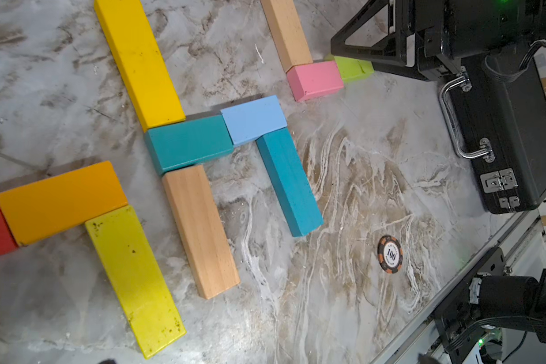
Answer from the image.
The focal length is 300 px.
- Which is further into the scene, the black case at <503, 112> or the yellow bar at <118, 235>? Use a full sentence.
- Of the black case at <503, 112> and the yellow bar at <118, 235>, the camera is farther from the black case.
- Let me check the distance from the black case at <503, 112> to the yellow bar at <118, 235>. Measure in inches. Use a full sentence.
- Measured in 3D, the distance from the black case at <503, 112> to the yellow bar at <118, 235> is 19.8 in.
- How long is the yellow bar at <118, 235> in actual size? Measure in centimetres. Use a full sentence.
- A ruler laid along the yellow bar at <118, 235> would read about 8.8 cm.
